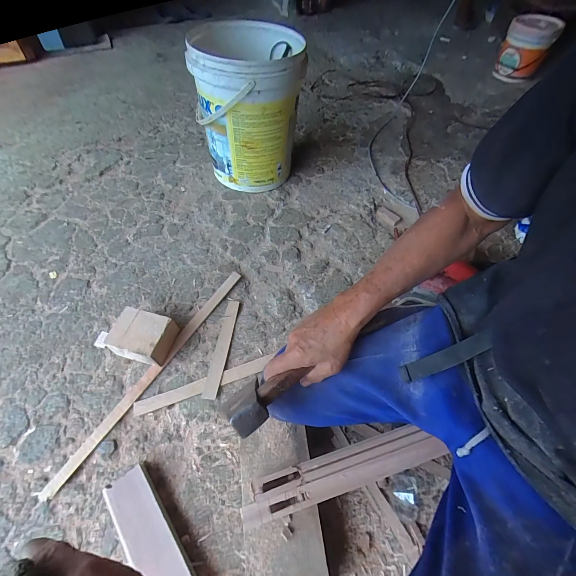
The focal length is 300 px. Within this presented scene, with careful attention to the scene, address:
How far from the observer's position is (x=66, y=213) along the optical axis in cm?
90.3

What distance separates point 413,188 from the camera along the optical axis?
3.210 feet

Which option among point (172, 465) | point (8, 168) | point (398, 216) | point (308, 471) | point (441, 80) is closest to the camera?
point (308, 471)

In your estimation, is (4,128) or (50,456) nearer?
(50,456)

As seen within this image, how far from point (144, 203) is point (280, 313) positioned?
0.567 m

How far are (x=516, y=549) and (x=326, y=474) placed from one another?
0.222 meters

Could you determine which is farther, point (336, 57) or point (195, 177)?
point (336, 57)

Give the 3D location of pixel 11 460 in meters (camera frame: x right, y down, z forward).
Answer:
(-0.512, 0.320, 0.560)

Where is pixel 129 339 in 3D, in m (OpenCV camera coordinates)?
(-0.327, 0.105, 0.623)

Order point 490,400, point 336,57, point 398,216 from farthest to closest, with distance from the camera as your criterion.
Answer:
point 336,57, point 398,216, point 490,400

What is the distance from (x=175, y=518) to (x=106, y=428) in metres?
0.214

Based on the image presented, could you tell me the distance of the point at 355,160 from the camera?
41.89 inches

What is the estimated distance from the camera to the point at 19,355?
2.186 ft

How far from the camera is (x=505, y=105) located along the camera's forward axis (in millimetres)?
1293

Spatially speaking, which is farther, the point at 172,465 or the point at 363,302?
the point at 172,465

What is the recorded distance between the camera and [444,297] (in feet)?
1.410

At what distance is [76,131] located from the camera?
3.683 ft

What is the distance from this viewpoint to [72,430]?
23.18 inches

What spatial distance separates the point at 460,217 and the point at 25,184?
4.027ft

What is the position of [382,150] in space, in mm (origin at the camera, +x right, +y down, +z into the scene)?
(345, -506, 1109)

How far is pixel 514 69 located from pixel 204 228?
1583mm

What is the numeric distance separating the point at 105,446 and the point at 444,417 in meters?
0.593

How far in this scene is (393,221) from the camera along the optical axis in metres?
0.913
